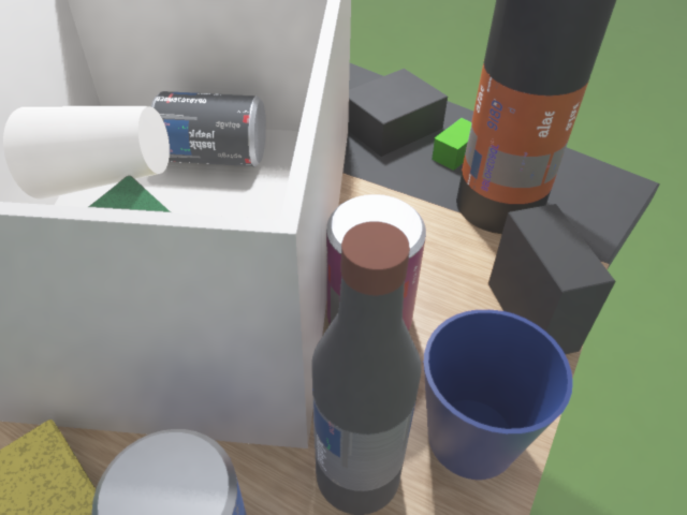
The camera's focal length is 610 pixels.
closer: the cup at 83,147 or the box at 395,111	the cup
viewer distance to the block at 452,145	26 inches
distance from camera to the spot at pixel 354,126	28 inches
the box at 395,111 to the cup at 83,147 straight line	14 inches
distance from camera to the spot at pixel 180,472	12 inches
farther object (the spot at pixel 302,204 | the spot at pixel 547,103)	the spot at pixel 547,103
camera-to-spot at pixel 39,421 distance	18 inches
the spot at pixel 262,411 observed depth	16 inches
